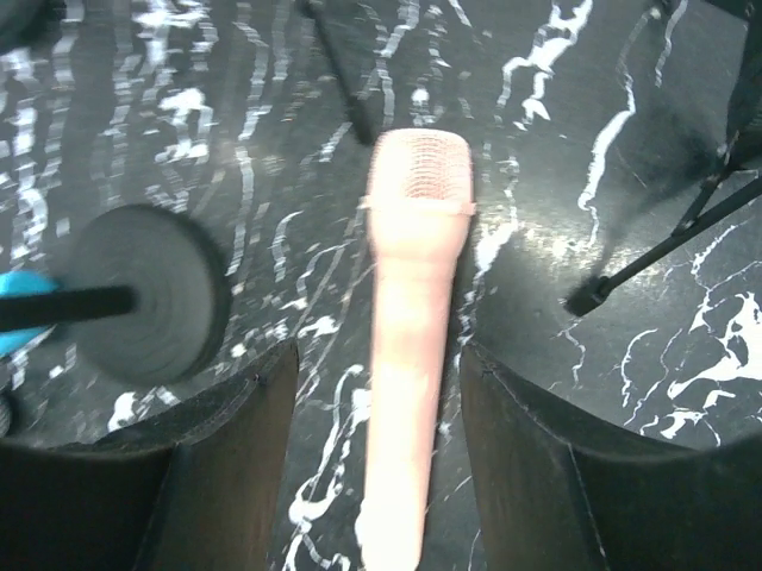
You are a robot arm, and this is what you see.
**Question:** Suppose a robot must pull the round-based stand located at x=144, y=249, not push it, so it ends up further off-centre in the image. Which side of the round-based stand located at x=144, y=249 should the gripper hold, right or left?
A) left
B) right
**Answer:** A)

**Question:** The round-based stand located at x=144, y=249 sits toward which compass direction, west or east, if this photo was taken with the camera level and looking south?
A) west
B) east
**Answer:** B)

